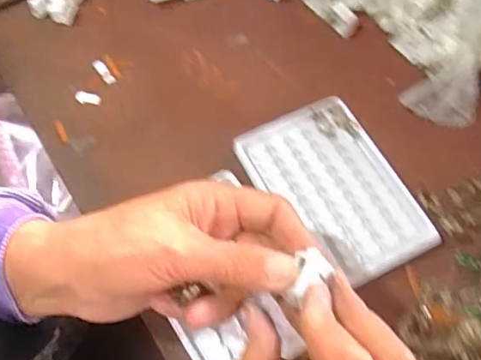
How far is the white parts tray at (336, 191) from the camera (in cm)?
36.0
